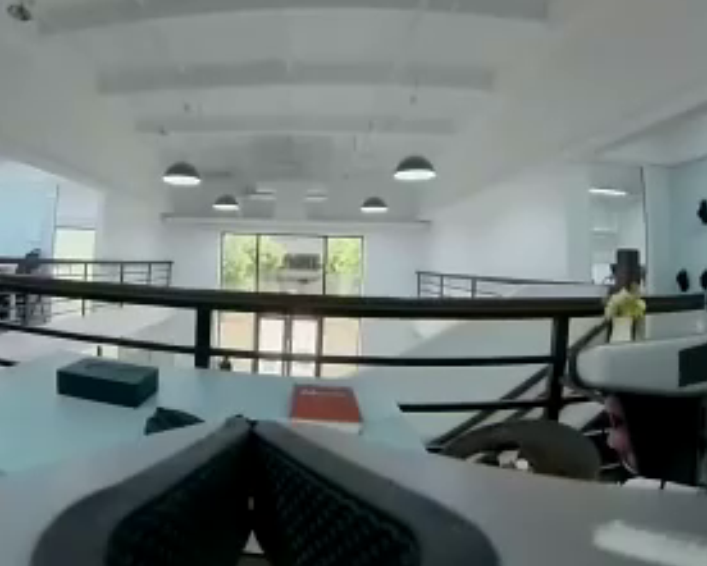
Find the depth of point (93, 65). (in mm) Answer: 3781
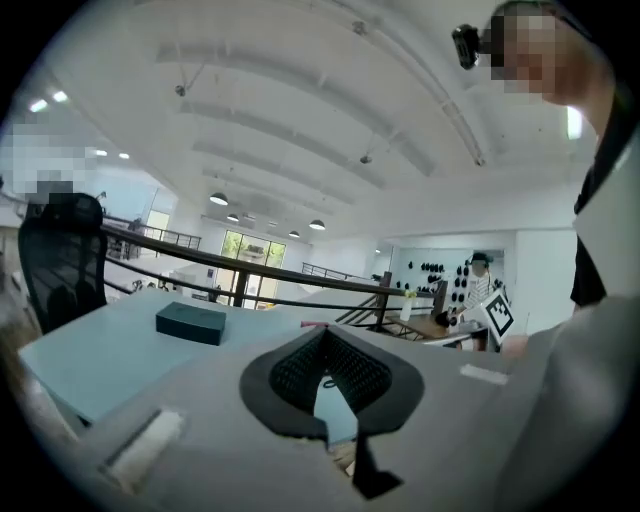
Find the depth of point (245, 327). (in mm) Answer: 624
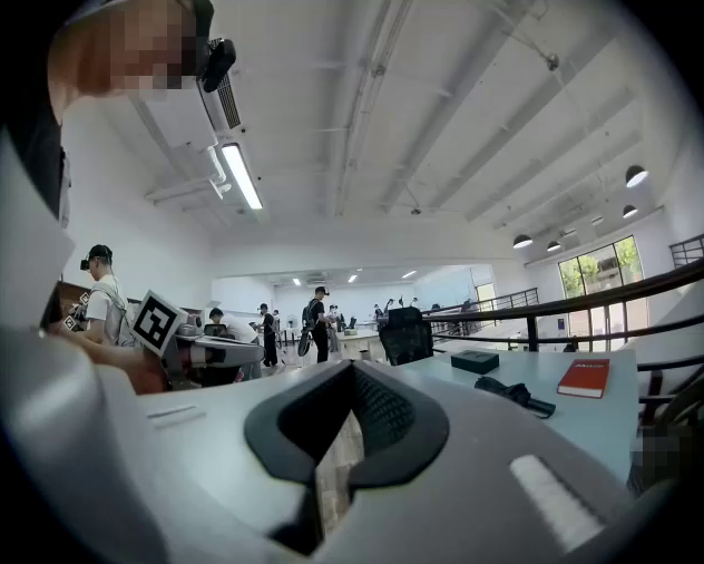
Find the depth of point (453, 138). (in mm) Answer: 2096
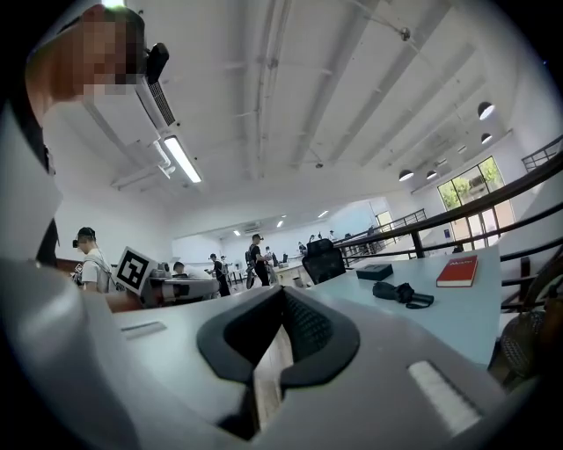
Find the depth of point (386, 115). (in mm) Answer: 2560
